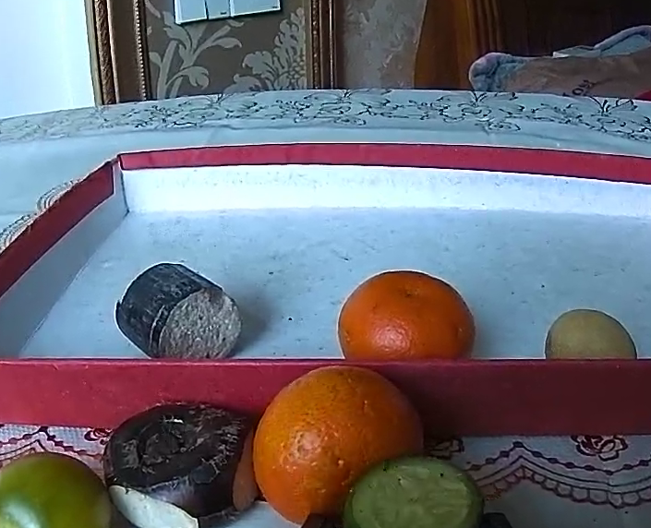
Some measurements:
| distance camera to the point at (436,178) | 35.9 centimeters |
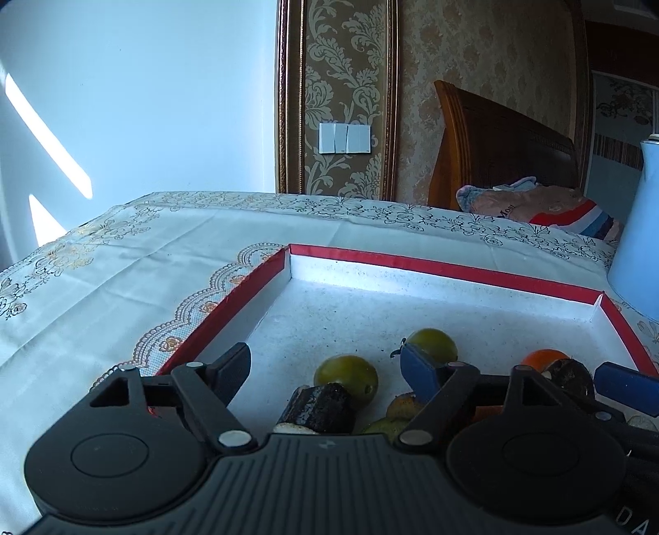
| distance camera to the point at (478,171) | 106.3 centimeters |
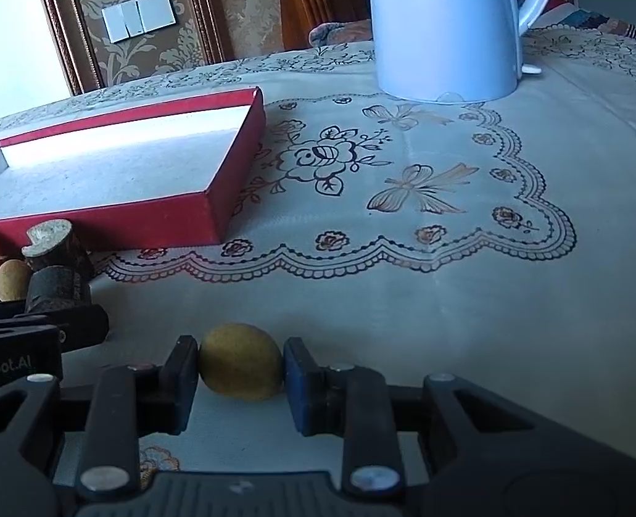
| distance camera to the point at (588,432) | 13.1 centimeters |
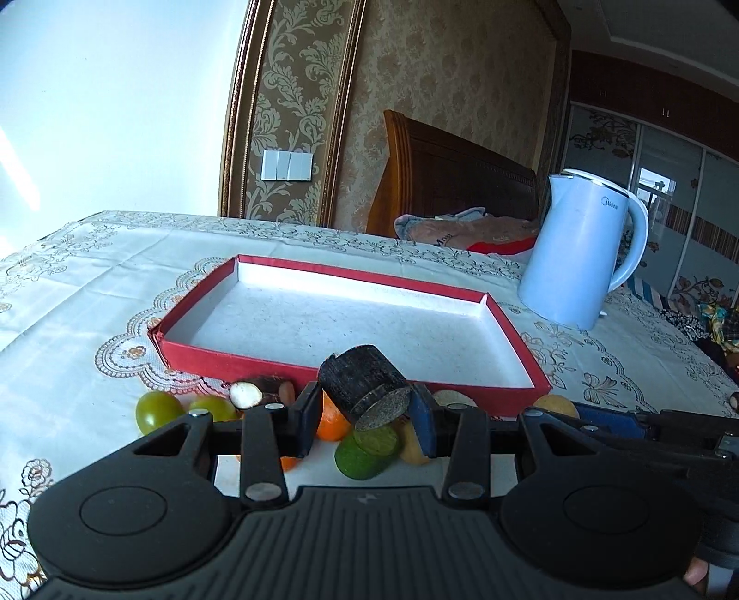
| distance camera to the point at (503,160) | 190.5 centimeters |
